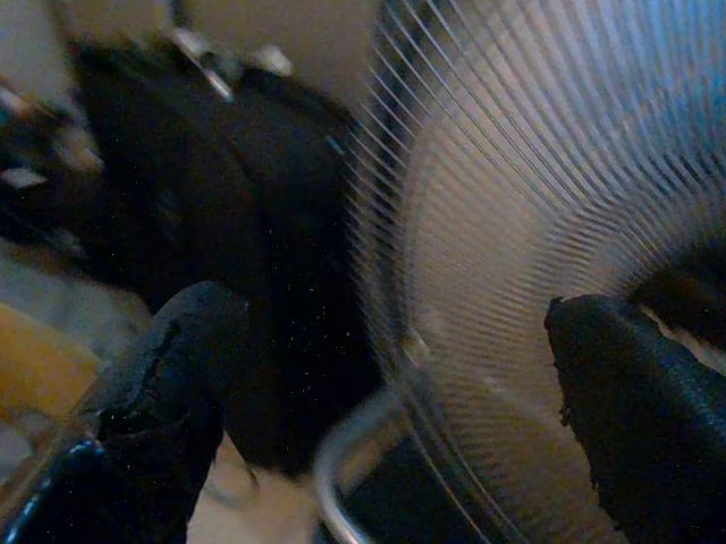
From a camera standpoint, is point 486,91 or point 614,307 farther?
point 486,91

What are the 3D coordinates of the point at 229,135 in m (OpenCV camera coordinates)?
(-0.143, -0.140, 0.489)

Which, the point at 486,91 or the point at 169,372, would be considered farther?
the point at 486,91

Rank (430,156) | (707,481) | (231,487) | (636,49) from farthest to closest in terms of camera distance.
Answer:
(231,487) > (430,156) > (636,49) > (707,481)

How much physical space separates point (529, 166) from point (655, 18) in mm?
70

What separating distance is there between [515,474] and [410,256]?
0.444 feet

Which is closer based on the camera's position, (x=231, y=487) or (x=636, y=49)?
(x=636, y=49)

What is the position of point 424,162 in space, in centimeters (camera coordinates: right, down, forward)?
(3.2, -5.5, 24.1)

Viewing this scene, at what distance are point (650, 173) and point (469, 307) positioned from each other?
0.368 feet

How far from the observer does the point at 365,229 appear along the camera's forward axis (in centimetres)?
30.1

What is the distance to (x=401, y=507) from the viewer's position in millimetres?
391

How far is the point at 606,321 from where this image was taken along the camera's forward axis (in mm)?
81

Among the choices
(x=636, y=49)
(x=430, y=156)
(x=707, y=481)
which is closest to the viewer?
(x=707, y=481)

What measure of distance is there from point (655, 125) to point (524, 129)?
0.163 ft

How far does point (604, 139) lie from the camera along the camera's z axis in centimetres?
19.3

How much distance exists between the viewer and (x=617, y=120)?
186 millimetres

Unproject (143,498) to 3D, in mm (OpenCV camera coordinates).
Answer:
(-30, 32, 63)

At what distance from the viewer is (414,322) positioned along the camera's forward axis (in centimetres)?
29.3

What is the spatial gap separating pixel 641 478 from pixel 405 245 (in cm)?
21.0

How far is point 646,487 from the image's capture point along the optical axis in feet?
0.23

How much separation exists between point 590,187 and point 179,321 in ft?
0.63

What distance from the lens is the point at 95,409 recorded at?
0.06 metres

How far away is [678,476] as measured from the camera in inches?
2.47
